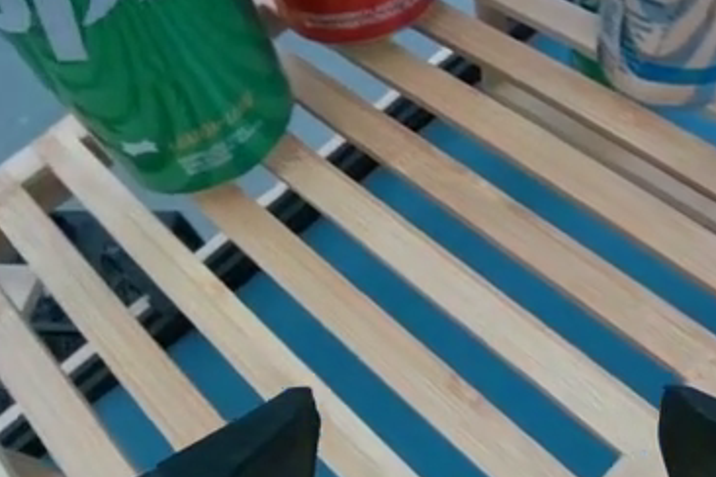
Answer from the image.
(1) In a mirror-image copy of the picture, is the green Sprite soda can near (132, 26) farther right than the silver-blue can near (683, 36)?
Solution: yes
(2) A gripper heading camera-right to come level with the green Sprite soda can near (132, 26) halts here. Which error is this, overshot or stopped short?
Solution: overshot
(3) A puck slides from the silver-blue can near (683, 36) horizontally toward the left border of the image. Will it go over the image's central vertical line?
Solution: yes
